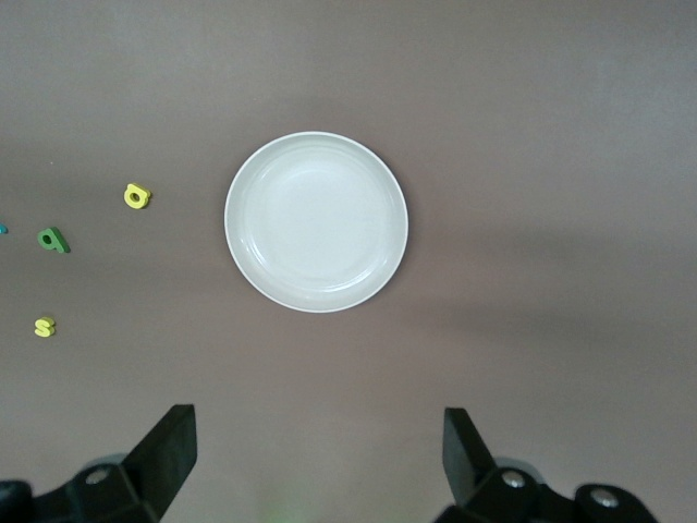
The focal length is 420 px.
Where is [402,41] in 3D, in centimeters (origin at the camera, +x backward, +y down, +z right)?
(-41.5, -21.9, 5.1)

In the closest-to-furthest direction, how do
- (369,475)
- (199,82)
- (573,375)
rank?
(199,82), (573,375), (369,475)

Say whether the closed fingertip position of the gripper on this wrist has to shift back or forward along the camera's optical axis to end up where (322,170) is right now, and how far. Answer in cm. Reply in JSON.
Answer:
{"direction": "forward", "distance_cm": 28.9}

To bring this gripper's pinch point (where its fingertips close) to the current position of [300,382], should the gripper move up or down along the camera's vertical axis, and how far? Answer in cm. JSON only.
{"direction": "down", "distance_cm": 9.5}

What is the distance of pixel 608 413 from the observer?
527 mm

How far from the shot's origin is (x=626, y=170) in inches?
17.22

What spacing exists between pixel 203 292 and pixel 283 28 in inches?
12.15

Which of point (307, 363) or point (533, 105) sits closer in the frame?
point (533, 105)

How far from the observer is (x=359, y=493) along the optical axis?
0.594 meters

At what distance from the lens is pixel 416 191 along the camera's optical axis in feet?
1.507

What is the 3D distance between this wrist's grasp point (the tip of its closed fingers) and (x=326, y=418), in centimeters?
42.3

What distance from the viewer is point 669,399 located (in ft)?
1.689

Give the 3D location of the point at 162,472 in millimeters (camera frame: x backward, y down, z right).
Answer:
(-123, 62, -55)

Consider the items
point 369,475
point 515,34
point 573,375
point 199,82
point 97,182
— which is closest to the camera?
point 515,34

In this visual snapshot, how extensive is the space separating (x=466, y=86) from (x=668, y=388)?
1.433 feet

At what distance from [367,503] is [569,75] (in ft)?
1.950

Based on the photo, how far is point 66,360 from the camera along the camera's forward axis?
560 mm

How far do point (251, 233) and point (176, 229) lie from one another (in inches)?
3.62

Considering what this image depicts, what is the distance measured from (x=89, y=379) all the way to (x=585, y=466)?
675 mm

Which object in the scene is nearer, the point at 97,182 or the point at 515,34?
the point at 515,34

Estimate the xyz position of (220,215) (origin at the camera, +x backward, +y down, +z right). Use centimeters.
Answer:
(-48.2, -5.5, -15.0)

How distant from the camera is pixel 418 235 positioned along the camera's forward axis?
474mm

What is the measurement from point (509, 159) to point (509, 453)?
0.382 m

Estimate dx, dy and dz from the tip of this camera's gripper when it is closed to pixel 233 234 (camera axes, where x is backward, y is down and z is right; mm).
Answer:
(-301, -91, -119)

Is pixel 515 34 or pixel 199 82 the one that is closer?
pixel 515 34

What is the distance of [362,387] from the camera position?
54.0cm

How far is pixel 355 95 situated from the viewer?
0.433 metres
